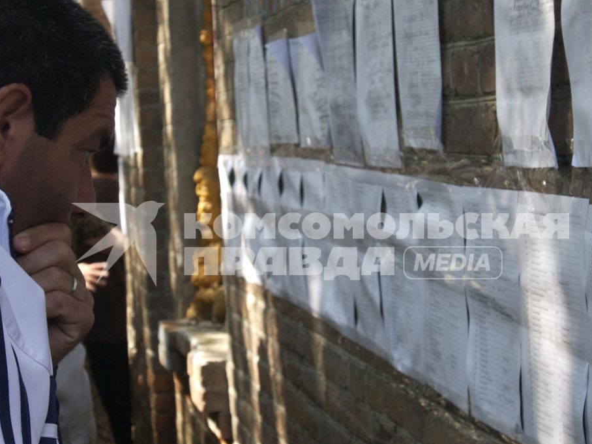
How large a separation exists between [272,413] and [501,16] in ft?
6.97

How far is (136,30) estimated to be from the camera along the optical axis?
5.76 meters

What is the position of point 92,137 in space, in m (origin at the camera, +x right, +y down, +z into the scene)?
(-0.33, -0.14, 1.75)

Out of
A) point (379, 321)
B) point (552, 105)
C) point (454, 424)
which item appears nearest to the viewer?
point (552, 105)

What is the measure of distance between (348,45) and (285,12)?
0.61m

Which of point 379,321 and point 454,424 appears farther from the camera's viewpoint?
point 379,321

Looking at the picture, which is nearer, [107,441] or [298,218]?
[298,218]

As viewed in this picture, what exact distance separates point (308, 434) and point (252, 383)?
723 millimetres

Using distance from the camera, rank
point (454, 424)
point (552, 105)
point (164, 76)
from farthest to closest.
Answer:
point (164, 76) → point (454, 424) → point (552, 105)

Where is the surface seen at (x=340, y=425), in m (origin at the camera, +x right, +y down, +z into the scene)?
(0.13, 0.58, 2.99)

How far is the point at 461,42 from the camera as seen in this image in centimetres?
210

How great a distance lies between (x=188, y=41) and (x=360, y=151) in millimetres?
2816

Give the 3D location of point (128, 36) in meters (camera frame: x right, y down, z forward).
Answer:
(-0.93, -1.03, 5.91)

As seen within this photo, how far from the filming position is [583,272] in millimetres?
1679

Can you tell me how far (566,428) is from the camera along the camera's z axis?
175cm

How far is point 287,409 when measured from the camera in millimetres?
3508

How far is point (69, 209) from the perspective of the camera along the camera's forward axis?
1.76 metres

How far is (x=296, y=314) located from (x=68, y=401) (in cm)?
105

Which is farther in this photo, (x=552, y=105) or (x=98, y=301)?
(x=98, y=301)

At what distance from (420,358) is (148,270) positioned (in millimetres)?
3716

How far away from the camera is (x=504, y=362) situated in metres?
1.99

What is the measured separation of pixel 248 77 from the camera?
12.4 feet

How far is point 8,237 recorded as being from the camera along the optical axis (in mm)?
1566
